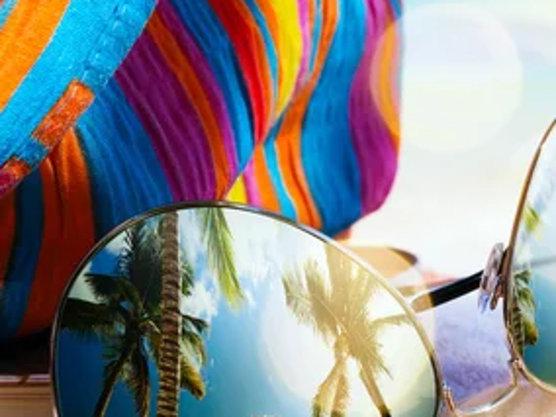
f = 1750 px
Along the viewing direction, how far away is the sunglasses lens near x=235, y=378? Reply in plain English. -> The depth at the sunglasses lens near x=235, y=378 is 27 centimeters.
